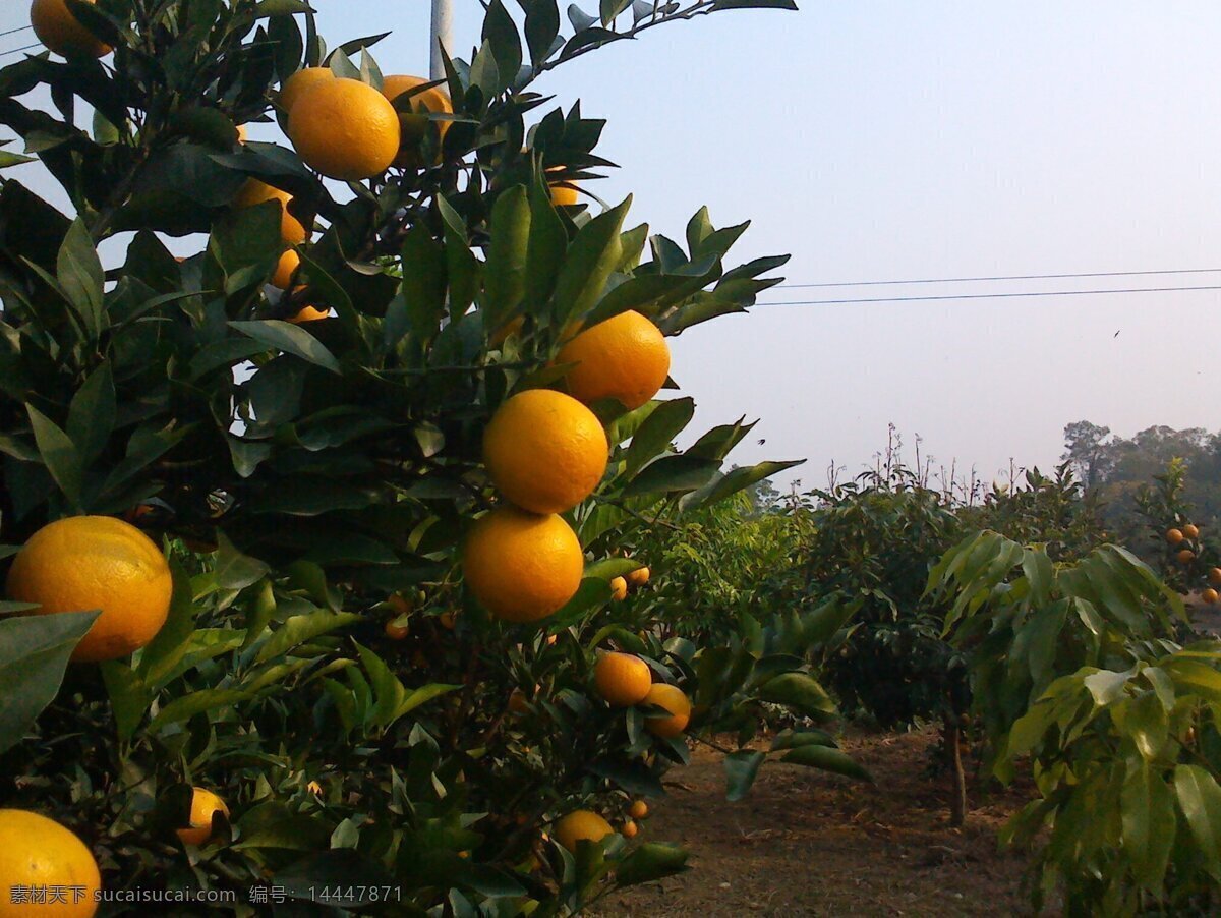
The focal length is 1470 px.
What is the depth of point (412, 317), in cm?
80.6
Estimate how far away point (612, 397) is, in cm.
83.9
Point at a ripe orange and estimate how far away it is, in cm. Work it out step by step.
Location: (97, 581)
Opposite edges: (25, 543), (165, 618)
Size in pixels = √((165 − 25)² + (618 − 543)²) = 159 px
Real size ≈ 8.1 cm
Distance = focal length × real size ÷ size in pixels = 1470 × 8.1 ÷ 159 = 74.9 cm
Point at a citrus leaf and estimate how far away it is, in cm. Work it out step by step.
Location: (826, 760)
Opposite edges: (788, 751), (872, 776)
Size in pixels = √((872 − 788)² + (776 − 751)²) = 88 px
Real size ≈ 6.6 cm
Distance = focal length × real size ÷ size in pixels = 1470 × 6.6 ÷ 88 = 110.2 cm
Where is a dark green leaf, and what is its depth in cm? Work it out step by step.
Location: (288, 341)
Opposite edges: (231, 322), (338, 361)
Size in pixels = √((338 − 231)² + (361 − 322)²) = 114 px
Real size ≈ 6.1 cm
Distance = focal length × real size ÷ size in pixels = 1470 × 6.1 ÷ 114 = 78.7 cm
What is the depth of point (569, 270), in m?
0.791
